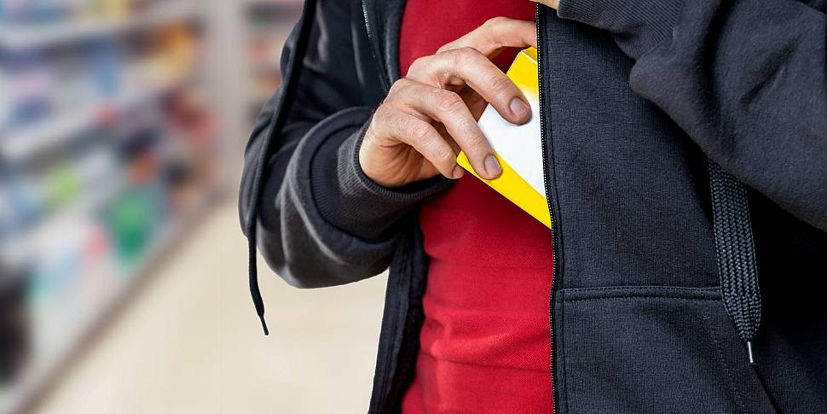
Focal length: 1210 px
### Estimate the real-world distance between the drawstring cord at <735, 253> and the white and yellow package at <518, 145>. Give it in centimeters. Number only.
16.4

### Tell me how far into the scene the drawstring cord at <735, 253> sits, measured from the camera. Give it in centimeters. Number only.
77.6

### Give me the direct distance from the point at <604, 211> to the point at <663, 172>. Give it in centimeters. Number only.
4.5

### In this photo, does the white and yellow package lie less than 200 cm from the point the shot was taken from? Answer yes or no.
Yes.

### What's the z-distance of the point at <807, 116> from the camera (centimeters)? Number only.
71.4

### How long would a straight line from the point at <807, 116> to the point at <718, 195> be (centimeters)? Number only.
8.9

